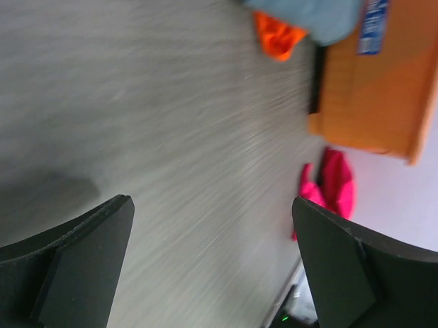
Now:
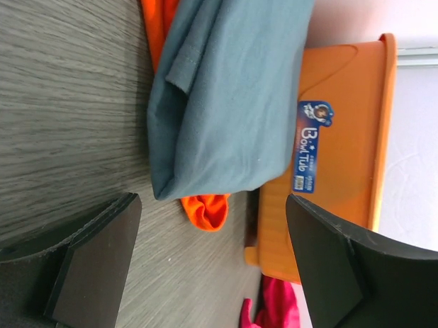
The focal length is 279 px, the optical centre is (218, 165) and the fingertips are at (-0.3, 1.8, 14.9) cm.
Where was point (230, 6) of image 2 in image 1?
out of view
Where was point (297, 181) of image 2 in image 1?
[364, 44]
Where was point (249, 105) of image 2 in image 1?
out of view
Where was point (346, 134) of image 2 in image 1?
out of view
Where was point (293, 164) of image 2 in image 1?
[360, 27]
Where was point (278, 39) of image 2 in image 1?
out of view
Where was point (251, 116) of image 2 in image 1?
out of view
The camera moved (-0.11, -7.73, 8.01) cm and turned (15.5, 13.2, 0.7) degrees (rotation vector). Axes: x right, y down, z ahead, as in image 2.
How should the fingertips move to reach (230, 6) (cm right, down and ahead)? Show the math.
Match in image 1: out of view, so can't triangulate
Depth ≈ 13.7 cm
Right of the camera = (x - centre x) × depth / focal length = (230 - 218) × 13.7 / 279 = 0.6 cm
Down from the camera = (y - centre y) × depth / focal length = (6 - 165) × 13.7 / 279 = -7.8 cm
Offset = (right, down, depth) - fingertips = (0.6, -7.8, 13.7) - (-0.3, 1.8, 14.9) = (0.9, -9.6, -1.2) cm
Would closing now pinch that exact spot? no
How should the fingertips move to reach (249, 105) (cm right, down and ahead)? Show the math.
Match in image 1: out of view, so can't triangulate
Depth ≈ 19.3 cm
Right of the camera = (x - centre x) × depth / focal length = (249 - 218) × 19.3 / 279 = 2.1 cm
Down from the camera = (y - centre y) × depth / focal length = (105 - 165) × 19.3 / 279 = -4.2 cm
Offset = (right, down, depth) - fingertips = (2.1, -4.2, 19.3) - (-0.3, 1.8, 14.9) = (2.4, -6.0, 4.4) cm
Would closing now pinch that exact spot? no
